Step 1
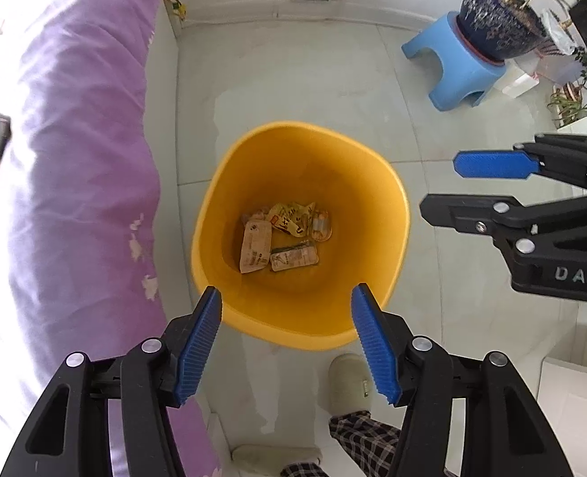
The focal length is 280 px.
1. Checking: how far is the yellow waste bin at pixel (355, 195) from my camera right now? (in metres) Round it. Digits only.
0.38
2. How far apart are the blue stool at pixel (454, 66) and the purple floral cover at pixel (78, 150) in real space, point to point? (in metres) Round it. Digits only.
0.85
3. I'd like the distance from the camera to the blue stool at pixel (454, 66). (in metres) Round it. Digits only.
0.56
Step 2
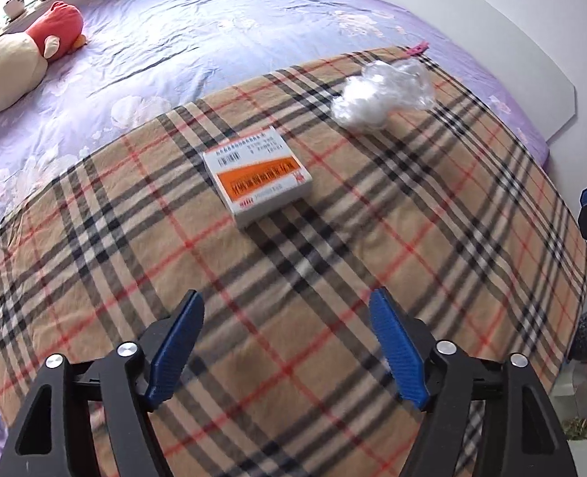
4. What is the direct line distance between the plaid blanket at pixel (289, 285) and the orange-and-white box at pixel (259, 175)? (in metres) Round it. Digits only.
0.06
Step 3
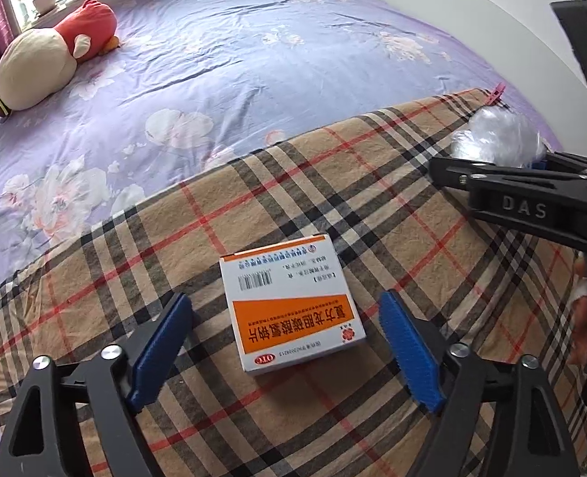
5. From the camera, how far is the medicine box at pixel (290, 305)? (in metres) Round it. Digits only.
0.11
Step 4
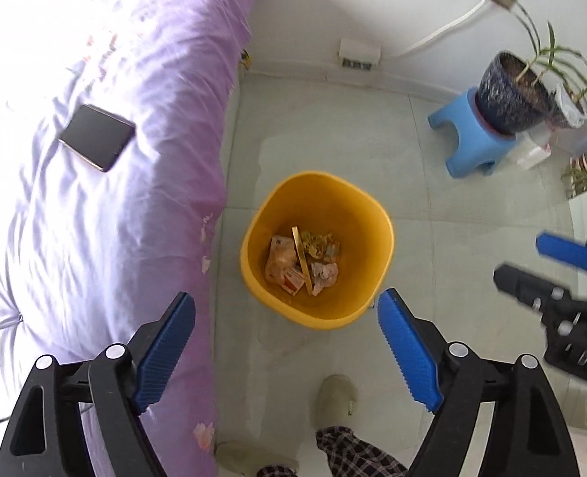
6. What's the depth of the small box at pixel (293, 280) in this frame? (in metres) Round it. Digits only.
0.58
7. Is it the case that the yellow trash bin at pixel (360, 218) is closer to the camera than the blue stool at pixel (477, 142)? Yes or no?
Yes.
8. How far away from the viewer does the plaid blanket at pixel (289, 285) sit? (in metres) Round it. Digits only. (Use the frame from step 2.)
0.15
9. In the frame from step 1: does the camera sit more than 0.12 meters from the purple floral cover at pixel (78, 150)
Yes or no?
Yes.
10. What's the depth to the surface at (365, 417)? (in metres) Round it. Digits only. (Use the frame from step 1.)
0.53
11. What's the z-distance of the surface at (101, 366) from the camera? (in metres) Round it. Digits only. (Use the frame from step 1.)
0.07
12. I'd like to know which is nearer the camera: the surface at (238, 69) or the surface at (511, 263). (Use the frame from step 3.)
surface at (511, 263)
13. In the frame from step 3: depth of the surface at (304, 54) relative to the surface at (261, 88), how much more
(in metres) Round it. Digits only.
0.09
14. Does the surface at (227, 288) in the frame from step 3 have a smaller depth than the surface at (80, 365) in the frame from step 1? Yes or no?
No.
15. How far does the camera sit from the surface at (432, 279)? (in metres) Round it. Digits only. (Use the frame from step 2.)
0.16
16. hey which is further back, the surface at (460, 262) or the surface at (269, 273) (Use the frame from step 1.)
surface at (460, 262)
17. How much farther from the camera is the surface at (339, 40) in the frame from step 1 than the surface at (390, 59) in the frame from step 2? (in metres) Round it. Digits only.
0.43
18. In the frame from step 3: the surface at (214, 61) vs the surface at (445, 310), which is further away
surface at (214, 61)
